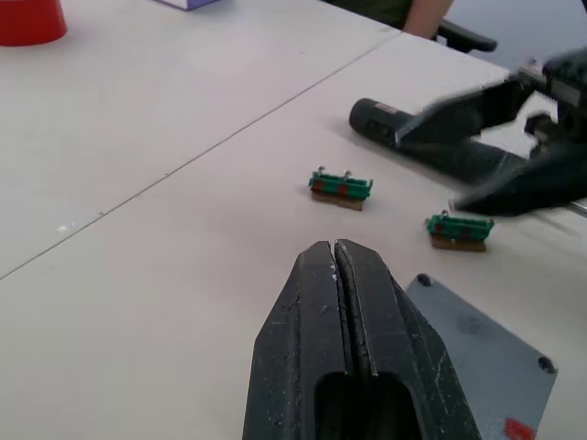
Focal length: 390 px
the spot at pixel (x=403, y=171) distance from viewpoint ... 0.364 metres
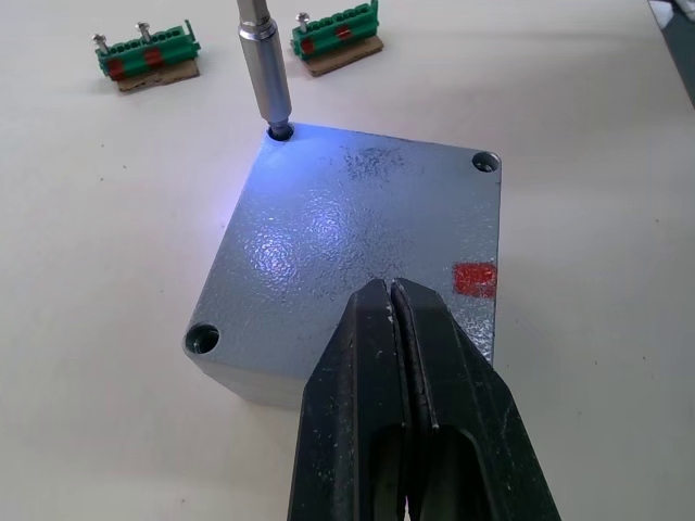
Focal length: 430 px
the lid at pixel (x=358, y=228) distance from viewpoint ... 0.116 metres
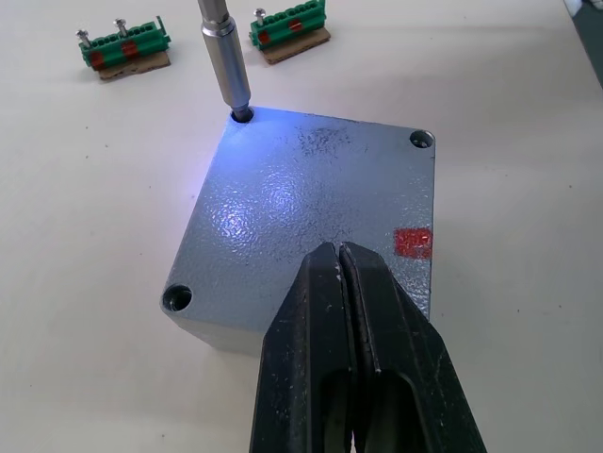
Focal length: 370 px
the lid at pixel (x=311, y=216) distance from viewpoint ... 0.113 metres
